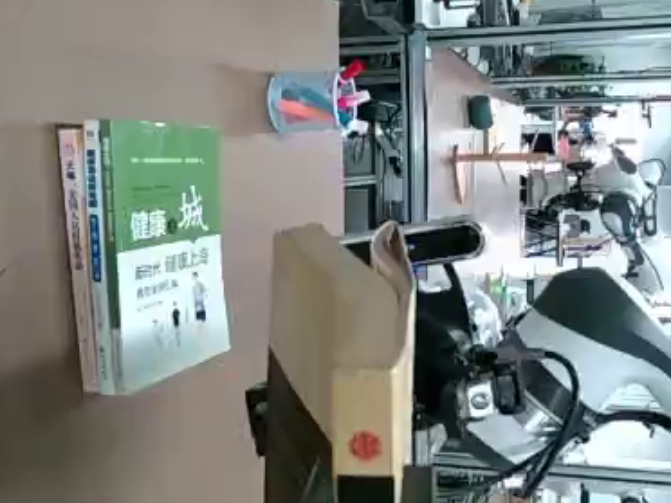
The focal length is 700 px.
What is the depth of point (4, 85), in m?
0.523
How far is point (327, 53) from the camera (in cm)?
115.8
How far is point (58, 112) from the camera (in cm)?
57.9
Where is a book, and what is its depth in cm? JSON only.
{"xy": [69, 134], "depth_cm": 57.8}
